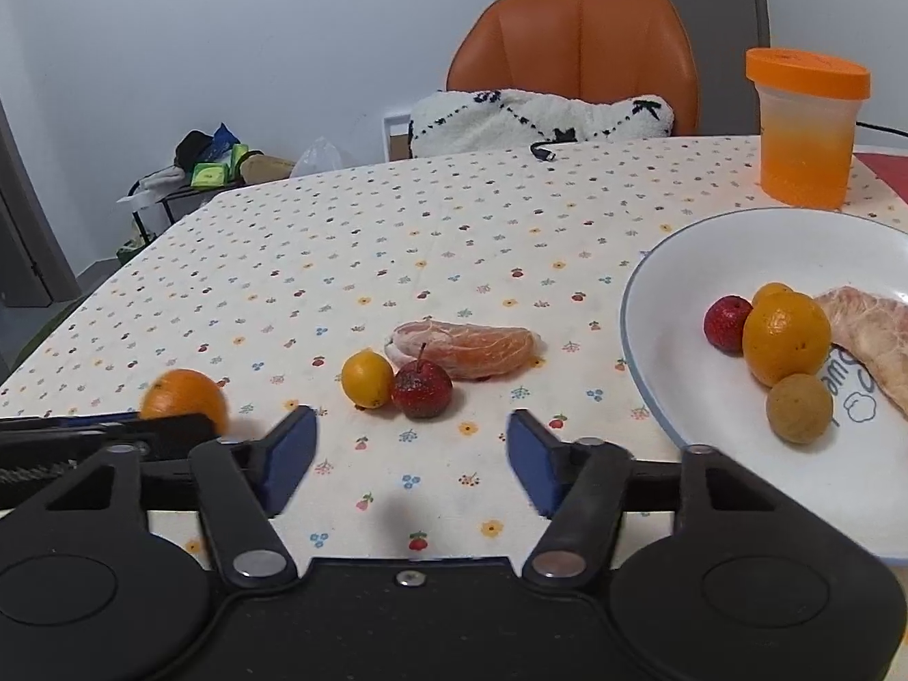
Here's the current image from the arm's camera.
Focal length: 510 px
**Scanning the image right to left, which of the peeled citrus segment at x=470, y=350 or the small red stemmed fruit at x=724, y=322 would the arm reach last?**
the peeled citrus segment

**If the small red stemmed fruit at x=724, y=322 were pushed directly away from the centre of the photo, which way would it move in the image, left or right?**
right

